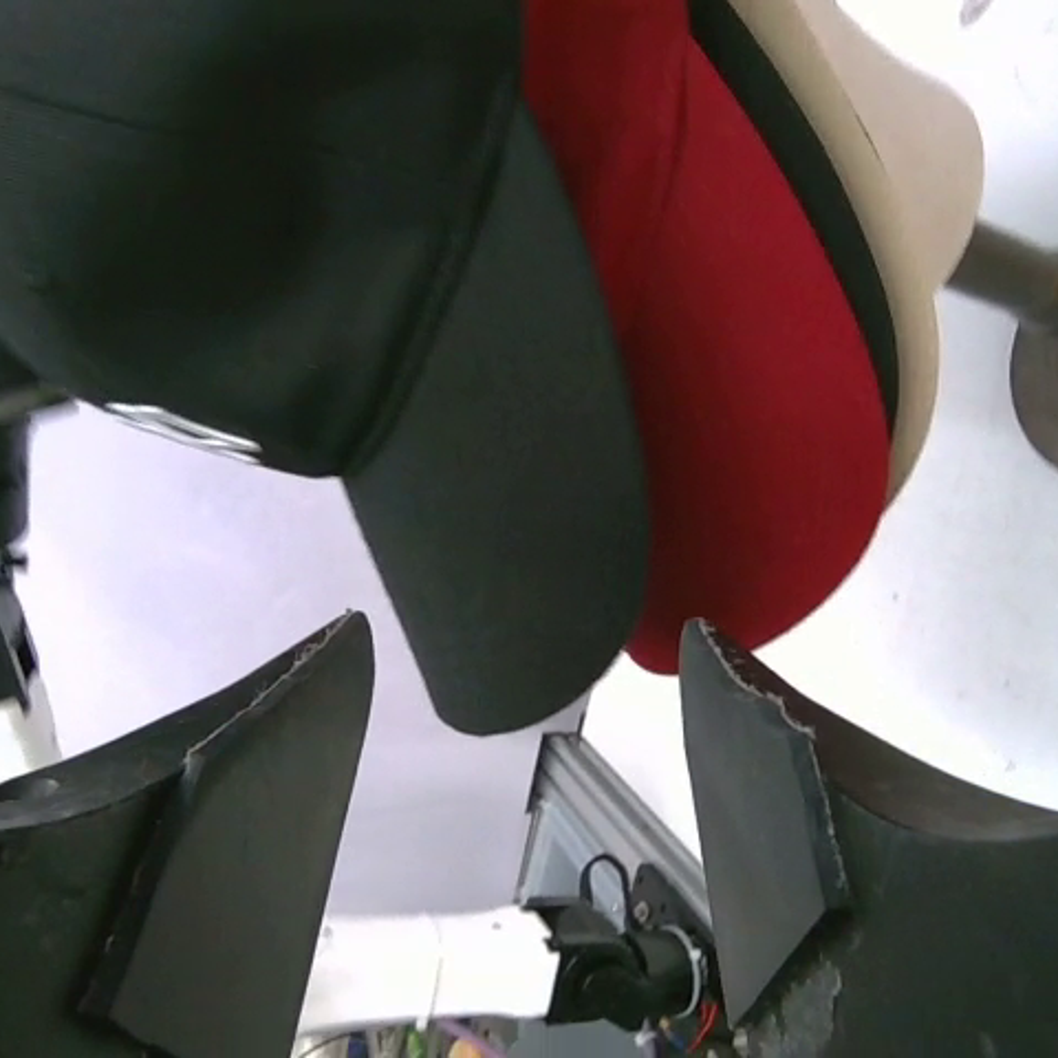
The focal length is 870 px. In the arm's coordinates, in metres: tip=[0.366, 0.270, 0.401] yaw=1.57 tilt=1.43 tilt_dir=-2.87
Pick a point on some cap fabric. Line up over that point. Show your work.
Cap fabric: pixel (267, 225)
Going straight down, the gripper lands: right of the picture
Offset right in the picture ≈ -0.013 m
Offset up in the picture ≈ 0.079 m
Picture right, in the arm's axes = (cos(yaw), sin(yaw)) = (cos(1.57), sin(1.57)) = (0.001, 1.000)
Picture up, in the arm's axes = (-sin(yaw), cos(yaw)) = (-1.000, 0.001)
Move = offset right × picture right + offset up × picture up = -0.013 × (0.001, 1.000) + 0.079 × (-1.000, 0.001) = (-0.079, -0.013) m
New position = tip + move = (0.366, 0.270) + (-0.079, -0.013) = (0.287, 0.257) m
Length of the move = √((-0.079)² + (-0.013)²) = 0.080 m
Already lined up (within 0.02 m)? 0.080 ≥ 0.02, so no
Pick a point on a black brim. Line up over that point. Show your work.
Black brim: pixel (499, 501)
Going straight down, the gripper lands: right of the picture
Offset right in the picture ≈ -0.026 m
Offset up in the picture ≈ 0.038 m
Picture right, in the arm's axes = (cos(yaw), sin(yaw)) = (cos(1.57), sin(1.57)) = (0.001, 1.000)
Picture up, in the arm's axes = (-sin(yaw), cos(yaw)) = (-1.000, 0.001)
Move = offset right × picture right + offset up × picture up = -0.026 × (0.001, 1.000) + 0.038 × (-1.000, 0.001) = (-0.038, -0.026) m
New position = tip + move = (0.366, 0.270) + (-0.038, -0.026) = (0.328, 0.244) m
Length of the move = √((-0.038)² + (-0.026)²) = 0.046 m
Already lined up (within 0.02 m)? 0.046 ≥ 0.02, so no
